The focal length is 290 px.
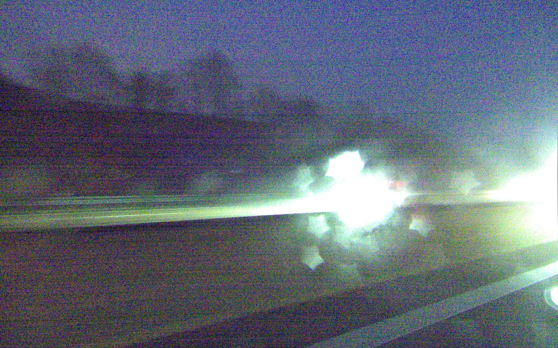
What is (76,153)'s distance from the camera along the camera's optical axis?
93.9 ft

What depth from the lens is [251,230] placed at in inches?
134

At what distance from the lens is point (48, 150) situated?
27.4m

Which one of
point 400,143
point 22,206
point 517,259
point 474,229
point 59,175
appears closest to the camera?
point 517,259

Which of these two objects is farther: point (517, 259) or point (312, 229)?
point (517, 259)

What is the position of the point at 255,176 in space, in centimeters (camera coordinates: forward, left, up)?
(3458, 315, -2)

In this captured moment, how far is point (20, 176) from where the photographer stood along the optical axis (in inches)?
941

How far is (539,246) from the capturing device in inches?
259

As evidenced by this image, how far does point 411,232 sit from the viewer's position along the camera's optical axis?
16.0 ft

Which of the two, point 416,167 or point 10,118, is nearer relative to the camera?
point 10,118

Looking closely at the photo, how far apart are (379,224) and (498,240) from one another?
3507mm

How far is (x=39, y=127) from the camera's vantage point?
29161 mm

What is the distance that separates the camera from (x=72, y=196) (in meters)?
20.9

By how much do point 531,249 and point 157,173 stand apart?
29.8 metres

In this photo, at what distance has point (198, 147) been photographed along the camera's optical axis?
118ft

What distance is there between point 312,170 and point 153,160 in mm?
19081

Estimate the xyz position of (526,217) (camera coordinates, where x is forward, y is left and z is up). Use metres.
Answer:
(7.22, -6.20, -0.99)

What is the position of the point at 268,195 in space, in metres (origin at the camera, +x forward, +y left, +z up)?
(28.95, 1.25, -1.86)

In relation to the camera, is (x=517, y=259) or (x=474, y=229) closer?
(x=517, y=259)

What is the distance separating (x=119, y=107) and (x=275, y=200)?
77.3ft

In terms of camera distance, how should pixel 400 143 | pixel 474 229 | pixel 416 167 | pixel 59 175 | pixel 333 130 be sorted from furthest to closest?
1. pixel 400 143
2. pixel 333 130
3. pixel 416 167
4. pixel 59 175
5. pixel 474 229

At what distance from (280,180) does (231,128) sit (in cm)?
1288

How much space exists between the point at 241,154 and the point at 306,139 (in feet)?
44.3
